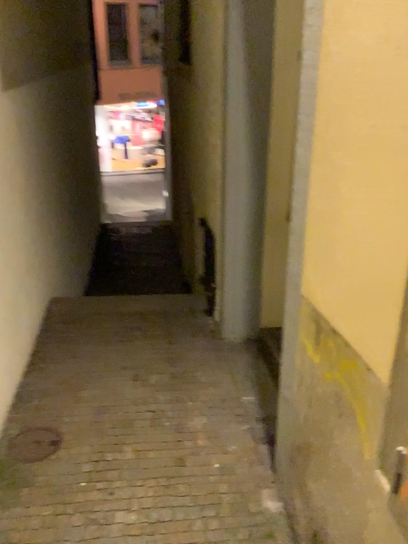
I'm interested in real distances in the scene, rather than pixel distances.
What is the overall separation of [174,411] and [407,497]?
2091 millimetres

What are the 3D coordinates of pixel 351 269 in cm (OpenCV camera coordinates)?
(43, -1, 167)

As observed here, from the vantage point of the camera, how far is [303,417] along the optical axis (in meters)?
2.27

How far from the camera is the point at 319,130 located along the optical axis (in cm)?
199

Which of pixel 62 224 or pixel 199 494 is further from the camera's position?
pixel 62 224

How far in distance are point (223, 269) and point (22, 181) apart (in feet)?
4.89

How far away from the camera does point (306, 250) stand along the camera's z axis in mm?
2211

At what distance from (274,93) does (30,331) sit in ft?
7.21

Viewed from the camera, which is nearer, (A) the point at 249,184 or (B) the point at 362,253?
(B) the point at 362,253

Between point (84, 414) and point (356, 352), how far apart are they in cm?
205

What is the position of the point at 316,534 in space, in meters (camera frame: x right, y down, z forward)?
(0.43, 0.99, 2.14)

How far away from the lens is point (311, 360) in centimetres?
213

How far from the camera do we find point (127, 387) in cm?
353

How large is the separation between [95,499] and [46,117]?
306 centimetres

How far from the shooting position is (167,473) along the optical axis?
9.17 feet

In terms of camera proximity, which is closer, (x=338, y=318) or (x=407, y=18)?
(x=407, y=18)

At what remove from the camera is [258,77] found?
11.6 feet

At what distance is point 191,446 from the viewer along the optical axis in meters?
2.99

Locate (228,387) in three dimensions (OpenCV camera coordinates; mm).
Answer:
(153, 717, 3525)

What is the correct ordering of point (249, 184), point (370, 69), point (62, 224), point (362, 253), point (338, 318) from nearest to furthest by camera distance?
point (370, 69)
point (362, 253)
point (338, 318)
point (249, 184)
point (62, 224)

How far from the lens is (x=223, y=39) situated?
3.75m

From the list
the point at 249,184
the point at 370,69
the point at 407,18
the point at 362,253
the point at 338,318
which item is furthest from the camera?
the point at 249,184

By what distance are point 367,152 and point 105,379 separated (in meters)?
2.56
